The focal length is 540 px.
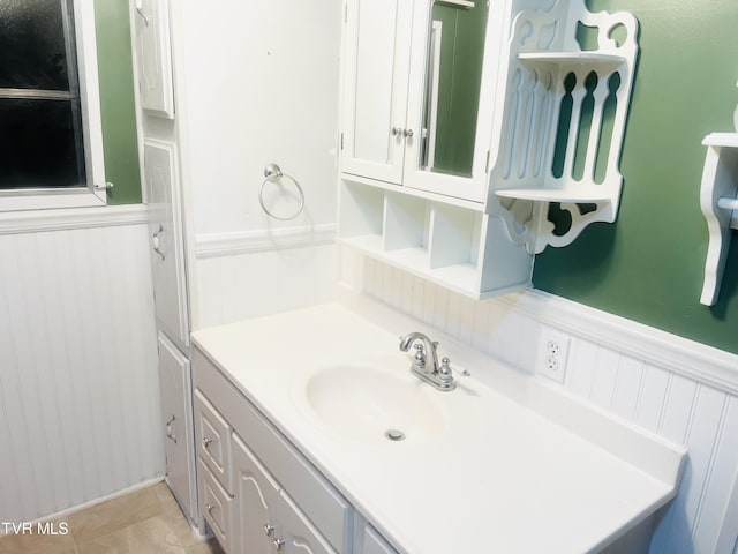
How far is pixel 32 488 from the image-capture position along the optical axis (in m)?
1.97

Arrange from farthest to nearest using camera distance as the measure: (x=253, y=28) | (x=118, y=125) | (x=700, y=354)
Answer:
(x=118, y=125) → (x=253, y=28) → (x=700, y=354)

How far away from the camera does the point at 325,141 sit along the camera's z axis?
177 cm

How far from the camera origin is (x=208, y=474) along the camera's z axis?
1.78m

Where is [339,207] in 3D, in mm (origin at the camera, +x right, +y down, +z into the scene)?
(-86, -204, 1588)

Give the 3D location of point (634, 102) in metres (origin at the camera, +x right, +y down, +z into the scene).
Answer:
(0.52, -0.34, 1.06)

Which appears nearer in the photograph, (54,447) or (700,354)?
(700,354)

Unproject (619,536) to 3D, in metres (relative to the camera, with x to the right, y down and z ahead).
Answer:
(0.44, 0.45, 0.95)

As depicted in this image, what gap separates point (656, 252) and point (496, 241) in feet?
1.03

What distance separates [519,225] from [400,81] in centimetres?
45

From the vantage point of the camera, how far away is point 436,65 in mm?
1220

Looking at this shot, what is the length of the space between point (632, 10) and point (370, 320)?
113 centimetres

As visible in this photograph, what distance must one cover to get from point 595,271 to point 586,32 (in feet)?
1.62

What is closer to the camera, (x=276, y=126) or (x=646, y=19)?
(x=646, y=19)

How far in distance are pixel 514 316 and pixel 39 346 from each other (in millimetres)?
1581

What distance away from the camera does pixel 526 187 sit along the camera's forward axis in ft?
3.87

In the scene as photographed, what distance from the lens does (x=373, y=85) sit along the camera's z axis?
1408 millimetres

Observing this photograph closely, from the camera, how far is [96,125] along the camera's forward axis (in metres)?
1.81

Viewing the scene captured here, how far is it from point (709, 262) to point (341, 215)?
0.94 m

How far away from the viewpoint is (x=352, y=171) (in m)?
1.51

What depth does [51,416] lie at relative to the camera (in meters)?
1.94

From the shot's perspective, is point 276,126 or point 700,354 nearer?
point 700,354

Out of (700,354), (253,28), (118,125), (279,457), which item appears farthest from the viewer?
(118,125)
